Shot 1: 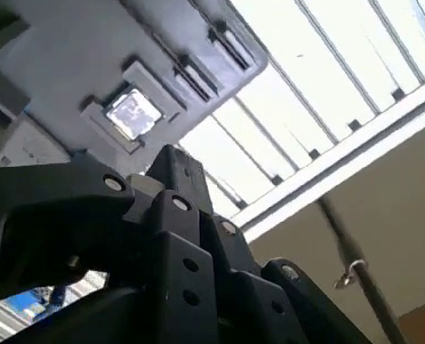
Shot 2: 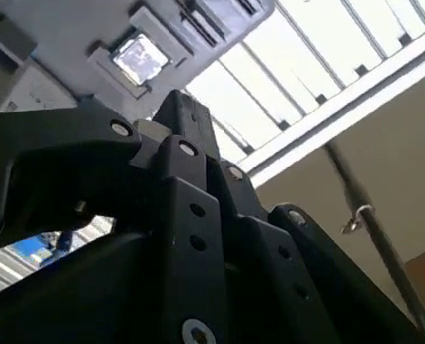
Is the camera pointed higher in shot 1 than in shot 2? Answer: yes
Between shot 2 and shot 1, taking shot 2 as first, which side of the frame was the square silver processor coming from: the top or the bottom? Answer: the top
